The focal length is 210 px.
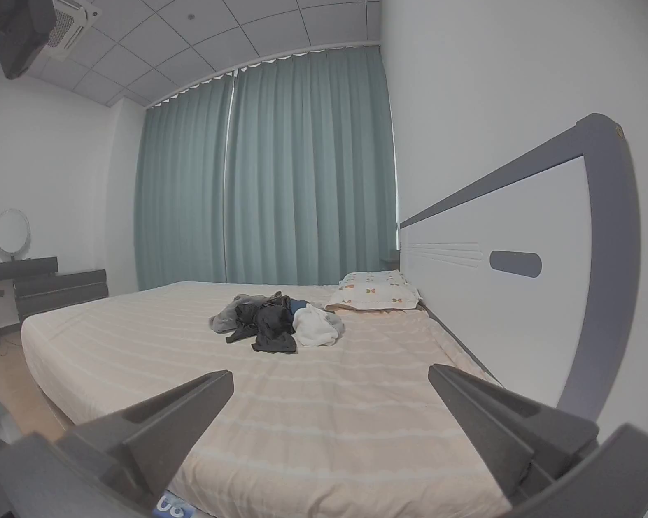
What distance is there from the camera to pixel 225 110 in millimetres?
1993

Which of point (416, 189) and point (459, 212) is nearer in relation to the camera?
point (459, 212)

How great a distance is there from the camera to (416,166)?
3.361 feet

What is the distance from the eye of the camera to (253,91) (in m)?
1.930

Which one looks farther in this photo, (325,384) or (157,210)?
(157,210)

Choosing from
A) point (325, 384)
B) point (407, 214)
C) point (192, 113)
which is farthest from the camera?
point (192, 113)

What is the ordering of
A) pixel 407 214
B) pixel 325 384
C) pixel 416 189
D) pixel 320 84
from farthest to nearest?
pixel 320 84, pixel 407 214, pixel 416 189, pixel 325 384

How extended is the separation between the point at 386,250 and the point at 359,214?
40.3 centimetres

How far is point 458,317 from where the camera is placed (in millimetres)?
534

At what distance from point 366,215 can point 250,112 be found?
5.434ft

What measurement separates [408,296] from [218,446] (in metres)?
0.865

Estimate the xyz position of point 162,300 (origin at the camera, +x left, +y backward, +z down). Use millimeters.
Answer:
(991, -1099, 250)

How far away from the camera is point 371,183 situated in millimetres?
1820

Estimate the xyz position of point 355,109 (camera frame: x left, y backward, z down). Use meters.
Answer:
(-0.300, -1.772, -1.421)

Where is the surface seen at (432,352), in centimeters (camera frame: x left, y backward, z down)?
(-30.1, -52.0, 25.8)

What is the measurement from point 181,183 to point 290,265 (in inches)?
65.05

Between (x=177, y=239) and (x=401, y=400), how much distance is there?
2.660 metres

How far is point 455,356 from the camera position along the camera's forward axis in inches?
18.09

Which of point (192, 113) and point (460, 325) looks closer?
point (460, 325)

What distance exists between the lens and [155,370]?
0.421 metres

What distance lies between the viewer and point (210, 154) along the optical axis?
205.0 centimetres

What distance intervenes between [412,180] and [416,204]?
170 mm

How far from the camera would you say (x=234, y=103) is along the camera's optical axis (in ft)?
6.460
